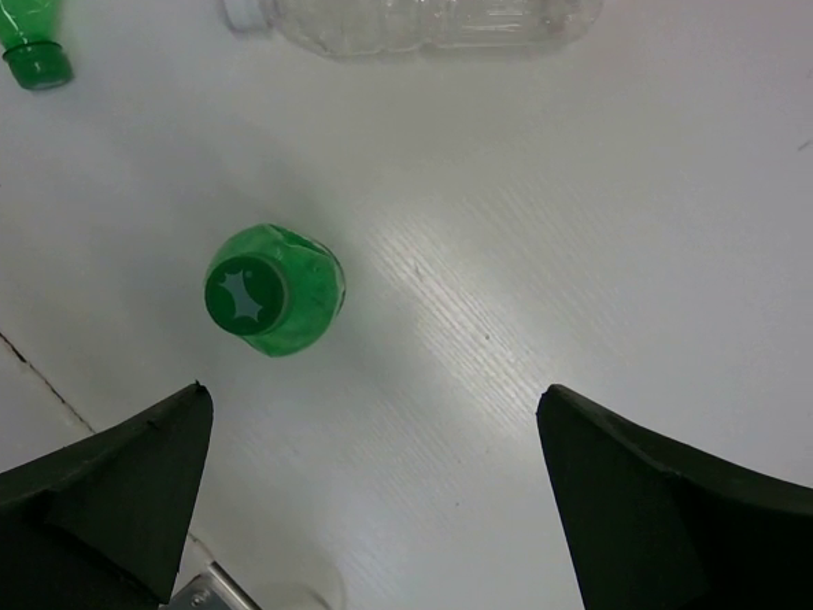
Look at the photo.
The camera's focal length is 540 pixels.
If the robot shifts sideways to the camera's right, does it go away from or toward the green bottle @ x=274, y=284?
away from
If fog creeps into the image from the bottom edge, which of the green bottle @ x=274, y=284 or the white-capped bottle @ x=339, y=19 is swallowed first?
the green bottle
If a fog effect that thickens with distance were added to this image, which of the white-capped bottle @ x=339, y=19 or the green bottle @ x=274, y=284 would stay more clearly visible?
the green bottle
